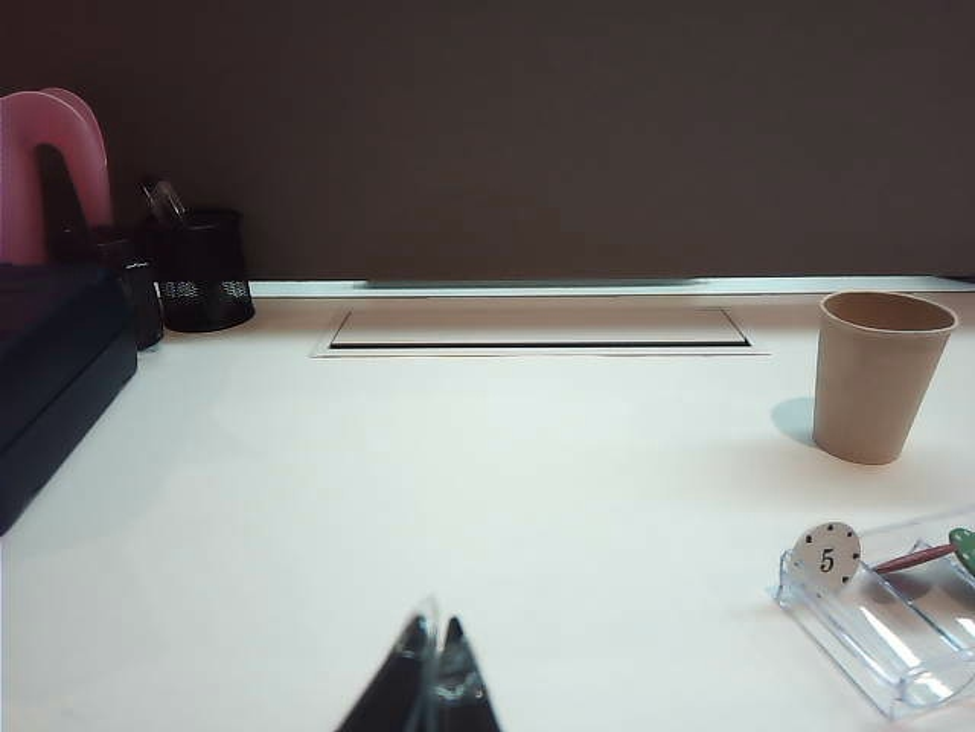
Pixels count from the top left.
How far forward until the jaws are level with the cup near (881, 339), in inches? The cup near (881, 339) lies ahead of the gripper tips, along the gripper axis, by 11.4in.
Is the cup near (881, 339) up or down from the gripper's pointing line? In the tool frame, the vertical direction toward the cup near (881, 339) is down.
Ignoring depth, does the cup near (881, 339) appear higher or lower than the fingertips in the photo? The cup near (881, 339) is higher in the photo.
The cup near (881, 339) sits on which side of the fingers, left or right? To reach the cup near (881, 339), the hand has to go right.
